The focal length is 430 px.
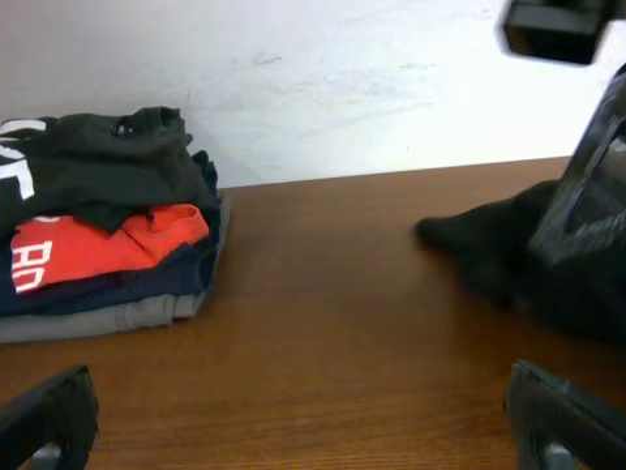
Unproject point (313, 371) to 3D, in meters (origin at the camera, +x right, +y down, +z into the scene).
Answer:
(0.000, 0.101, 0.314)

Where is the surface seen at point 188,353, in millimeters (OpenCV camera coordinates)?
(-101, 95, 339)

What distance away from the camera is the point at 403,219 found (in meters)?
0.496

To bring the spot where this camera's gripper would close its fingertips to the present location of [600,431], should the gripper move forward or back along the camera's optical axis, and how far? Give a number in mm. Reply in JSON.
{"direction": "back", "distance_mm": 28}

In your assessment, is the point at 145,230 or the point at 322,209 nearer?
the point at 145,230

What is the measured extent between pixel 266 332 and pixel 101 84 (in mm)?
417

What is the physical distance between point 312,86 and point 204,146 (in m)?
0.172

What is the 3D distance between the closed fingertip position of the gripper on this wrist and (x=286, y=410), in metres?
0.210

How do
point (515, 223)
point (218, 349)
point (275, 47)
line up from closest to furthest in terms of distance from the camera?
point (218, 349) → point (515, 223) → point (275, 47)

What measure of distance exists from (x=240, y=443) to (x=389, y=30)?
0.488m

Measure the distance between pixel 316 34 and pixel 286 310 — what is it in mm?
352

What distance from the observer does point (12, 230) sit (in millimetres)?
359

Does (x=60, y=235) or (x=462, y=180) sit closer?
(x=60, y=235)

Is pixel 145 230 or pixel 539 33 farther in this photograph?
pixel 145 230

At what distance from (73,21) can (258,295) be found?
41.9 centimetres

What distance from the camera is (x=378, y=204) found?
537 mm

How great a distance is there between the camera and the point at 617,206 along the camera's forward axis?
0.564ft

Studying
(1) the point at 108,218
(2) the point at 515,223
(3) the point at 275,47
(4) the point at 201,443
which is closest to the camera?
(4) the point at 201,443

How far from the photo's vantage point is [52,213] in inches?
14.36

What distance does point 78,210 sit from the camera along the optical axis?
36.4 centimetres

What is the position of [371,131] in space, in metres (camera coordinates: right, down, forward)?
(0.080, -0.144, 0.591)

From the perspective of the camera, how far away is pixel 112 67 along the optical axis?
539mm

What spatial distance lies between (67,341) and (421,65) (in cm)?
50.8

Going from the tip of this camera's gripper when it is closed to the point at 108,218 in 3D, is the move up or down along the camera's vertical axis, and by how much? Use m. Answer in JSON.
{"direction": "up", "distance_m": 0.048}

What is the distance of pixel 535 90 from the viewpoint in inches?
22.41

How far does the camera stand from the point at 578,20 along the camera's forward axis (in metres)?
0.182

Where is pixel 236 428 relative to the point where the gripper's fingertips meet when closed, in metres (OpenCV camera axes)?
(-0.047, 0.094, 0.182)
